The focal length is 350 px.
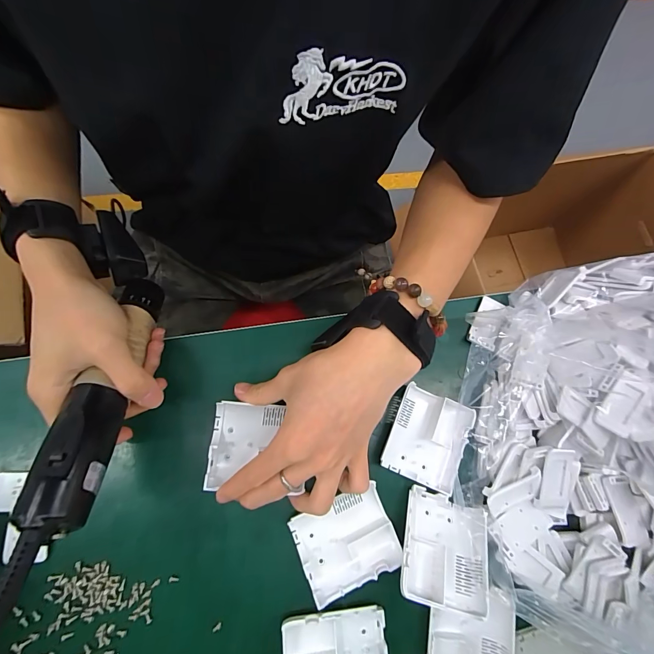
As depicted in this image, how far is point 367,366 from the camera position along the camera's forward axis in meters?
0.235

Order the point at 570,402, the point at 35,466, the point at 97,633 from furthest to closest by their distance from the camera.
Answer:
the point at 570,402, the point at 97,633, the point at 35,466

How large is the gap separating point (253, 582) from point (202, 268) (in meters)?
0.370

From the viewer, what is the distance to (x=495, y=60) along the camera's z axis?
0.689ft

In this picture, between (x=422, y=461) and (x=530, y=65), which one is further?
(x=422, y=461)

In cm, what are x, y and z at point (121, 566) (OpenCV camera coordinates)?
(-16.1, 18.7, 27.5)

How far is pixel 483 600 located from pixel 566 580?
86 mm

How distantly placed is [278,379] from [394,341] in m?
0.093

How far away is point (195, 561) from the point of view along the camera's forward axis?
11.13 inches

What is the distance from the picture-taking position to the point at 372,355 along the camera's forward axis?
23.6 cm

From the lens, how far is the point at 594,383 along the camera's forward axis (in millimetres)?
315

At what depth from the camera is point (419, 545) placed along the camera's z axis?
293 millimetres

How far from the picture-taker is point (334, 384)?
0.231 m

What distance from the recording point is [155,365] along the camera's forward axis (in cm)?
29.1

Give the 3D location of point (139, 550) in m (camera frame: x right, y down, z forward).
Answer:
(-0.149, 0.177, 0.280)

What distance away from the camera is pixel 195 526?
290 millimetres

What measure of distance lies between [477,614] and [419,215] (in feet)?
1.031

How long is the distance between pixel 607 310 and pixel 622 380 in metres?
0.067

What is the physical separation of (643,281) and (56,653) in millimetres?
572

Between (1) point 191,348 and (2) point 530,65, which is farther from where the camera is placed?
(1) point 191,348

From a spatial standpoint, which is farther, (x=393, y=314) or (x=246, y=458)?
(x=246, y=458)

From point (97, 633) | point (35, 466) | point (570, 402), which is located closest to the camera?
point (35, 466)

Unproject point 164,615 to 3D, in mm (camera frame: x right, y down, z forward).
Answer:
(-125, 222, 270)
